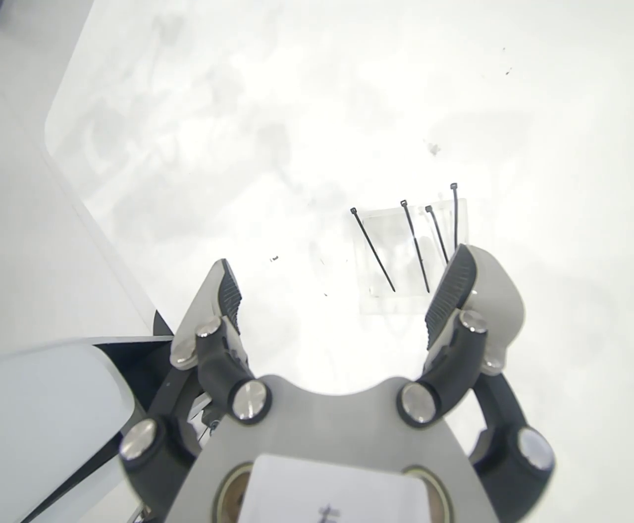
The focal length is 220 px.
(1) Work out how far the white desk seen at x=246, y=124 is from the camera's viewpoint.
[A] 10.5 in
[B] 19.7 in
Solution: A
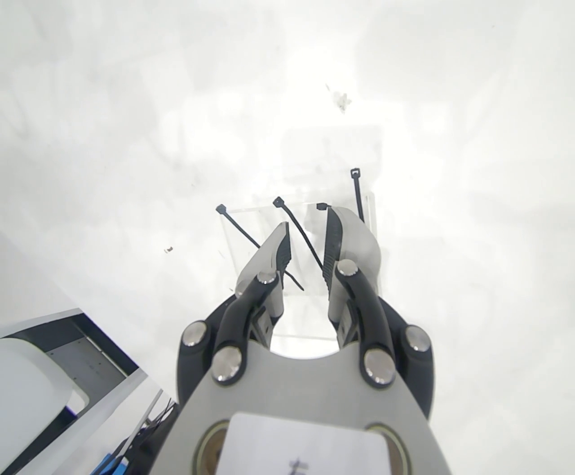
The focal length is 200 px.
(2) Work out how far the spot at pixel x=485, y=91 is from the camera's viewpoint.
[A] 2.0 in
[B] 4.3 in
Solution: B
